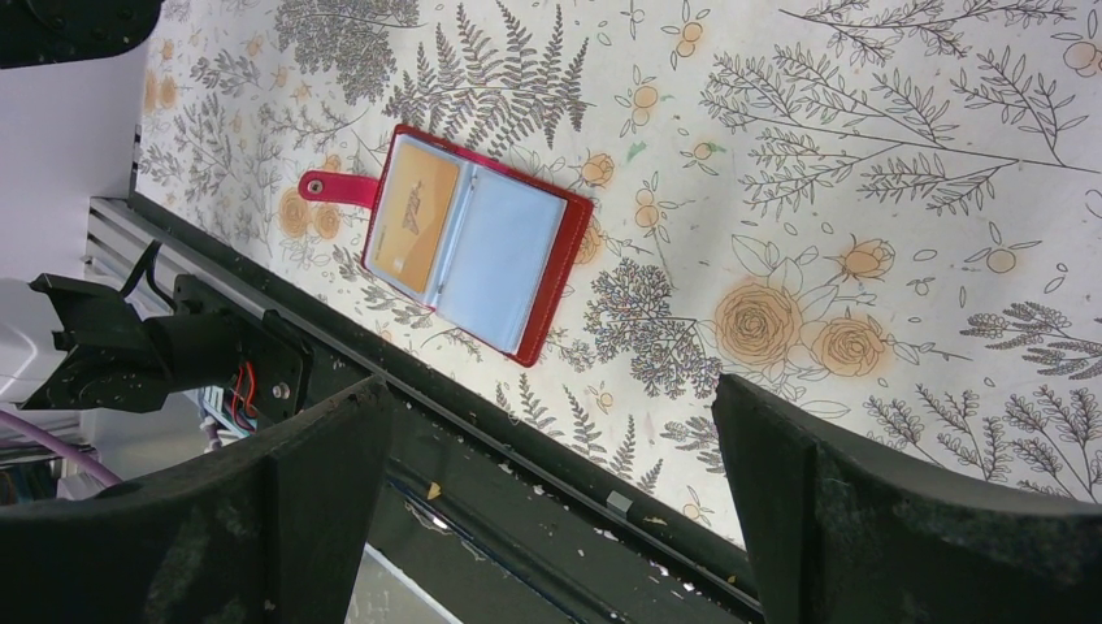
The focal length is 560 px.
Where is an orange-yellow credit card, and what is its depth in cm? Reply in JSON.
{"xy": [422, 176], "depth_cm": 35.5}
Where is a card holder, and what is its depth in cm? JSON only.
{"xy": [476, 230], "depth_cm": 33.7}
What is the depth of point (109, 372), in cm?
37.2
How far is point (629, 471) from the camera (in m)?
0.310
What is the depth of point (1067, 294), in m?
0.210
